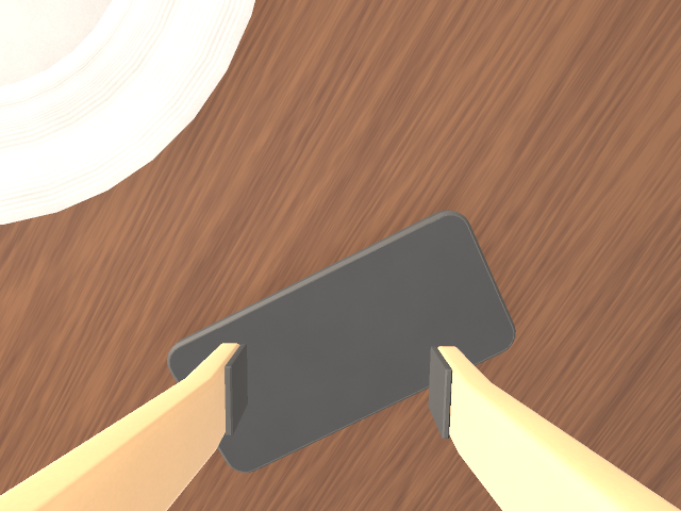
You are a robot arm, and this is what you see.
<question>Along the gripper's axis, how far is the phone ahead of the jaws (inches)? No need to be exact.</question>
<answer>approximately 2 inches</answer>
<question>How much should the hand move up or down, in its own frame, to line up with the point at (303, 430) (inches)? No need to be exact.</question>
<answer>down by 2 inches</answer>
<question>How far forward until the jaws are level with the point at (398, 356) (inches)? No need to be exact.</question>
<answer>approximately 2 inches</answer>
